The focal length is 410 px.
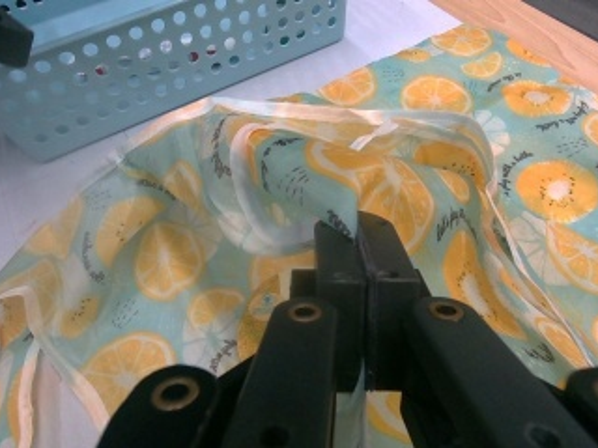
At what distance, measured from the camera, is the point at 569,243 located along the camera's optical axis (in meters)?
0.23

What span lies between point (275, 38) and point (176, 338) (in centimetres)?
23.2

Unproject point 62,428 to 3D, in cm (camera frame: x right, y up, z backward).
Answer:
(-11.7, -10.2, -20.4)

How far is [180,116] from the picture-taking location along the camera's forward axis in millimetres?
194

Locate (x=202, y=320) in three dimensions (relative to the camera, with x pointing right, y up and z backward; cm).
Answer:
(-5.3, -5.3, -22.6)

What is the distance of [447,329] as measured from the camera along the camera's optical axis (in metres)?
0.07

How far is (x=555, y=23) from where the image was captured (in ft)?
1.23

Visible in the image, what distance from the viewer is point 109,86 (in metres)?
0.28

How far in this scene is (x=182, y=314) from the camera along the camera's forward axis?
0.752 feet

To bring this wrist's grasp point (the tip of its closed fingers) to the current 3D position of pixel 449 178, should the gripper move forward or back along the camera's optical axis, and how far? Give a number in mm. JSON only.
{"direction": "forward", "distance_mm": 74}

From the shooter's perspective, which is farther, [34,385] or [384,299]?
[34,385]

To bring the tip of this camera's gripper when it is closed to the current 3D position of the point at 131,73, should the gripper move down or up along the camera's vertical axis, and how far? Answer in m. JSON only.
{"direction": "up", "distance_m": 0.109}

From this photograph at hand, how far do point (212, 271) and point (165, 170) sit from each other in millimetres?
67

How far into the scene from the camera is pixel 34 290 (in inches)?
8.84

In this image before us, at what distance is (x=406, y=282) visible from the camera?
0.08 meters

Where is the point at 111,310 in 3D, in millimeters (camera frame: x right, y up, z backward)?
(-107, -50, -235)

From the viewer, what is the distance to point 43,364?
21.9 cm

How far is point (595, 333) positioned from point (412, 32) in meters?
0.28

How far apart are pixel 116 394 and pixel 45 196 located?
15.8 cm

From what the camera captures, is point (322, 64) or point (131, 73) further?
point (322, 64)

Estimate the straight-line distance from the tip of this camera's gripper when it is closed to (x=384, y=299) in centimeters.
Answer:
3.4

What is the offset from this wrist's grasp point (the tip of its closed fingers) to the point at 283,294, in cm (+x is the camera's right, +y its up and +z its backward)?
(-2.1, -2.9, -9.4)

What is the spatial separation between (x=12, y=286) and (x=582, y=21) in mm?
1741

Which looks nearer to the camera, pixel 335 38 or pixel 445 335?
pixel 445 335

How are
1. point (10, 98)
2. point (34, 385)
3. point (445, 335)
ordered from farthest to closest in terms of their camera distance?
point (10, 98) → point (34, 385) → point (445, 335)

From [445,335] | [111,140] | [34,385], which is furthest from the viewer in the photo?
[111,140]

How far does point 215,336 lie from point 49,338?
0.09 metres
